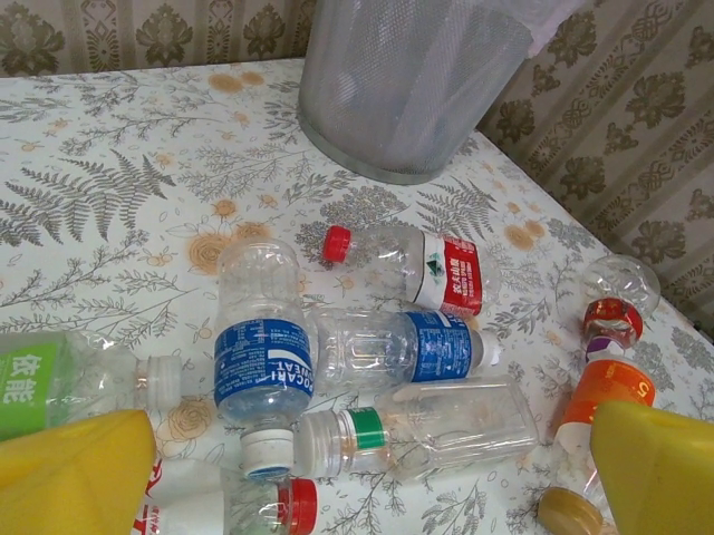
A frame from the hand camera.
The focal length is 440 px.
Prompt: Is it wrong to say the red label located at [461, 278] isn't to the left of the green bottle located at [45, 386]?
A) yes B) no
Response: B)

Prompt: In image coordinates where y increases downward, which object has the smaller y value: the green bottle located at [45, 386] or the red label located at [461, 278]?
A) the red label B) the green bottle
Response: A)

Prompt: Would the lens need a shorter focus distance for the red label located at [461, 278] than for the green bottle located at [45, 386]?
A) no B) yes
Response: A)

Prompt: Would pushing the green bottle located at [45, 386] toward the gripper mean moving it leftward in the camera's view?
A) yes B) no
Response: B)

Prompt: Consider two claims. First: the green bottle located at [45, 386] is farther from the lens than the red label located at [461, 278]. Second: the red label located at [461, 278] is farther from the lens than the green bottle located at [45, 386]. Which one is wrong, the first claim or the second claim?
A) the second claim B) the first claim
Response: B)

